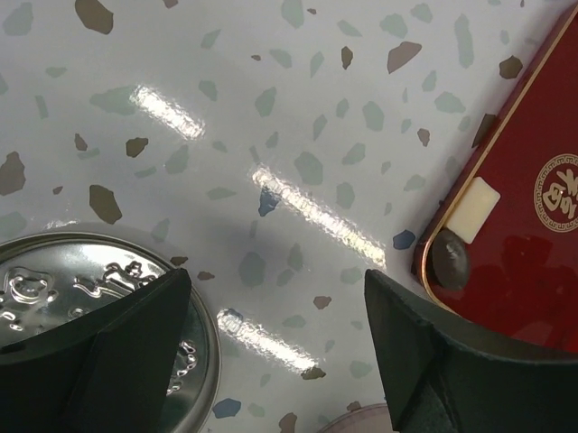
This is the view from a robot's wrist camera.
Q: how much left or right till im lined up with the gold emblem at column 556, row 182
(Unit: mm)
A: I'd say 192 millimeters right.
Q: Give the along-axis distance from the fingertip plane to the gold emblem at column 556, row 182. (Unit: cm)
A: 10.0 centimeters from the fingertips.
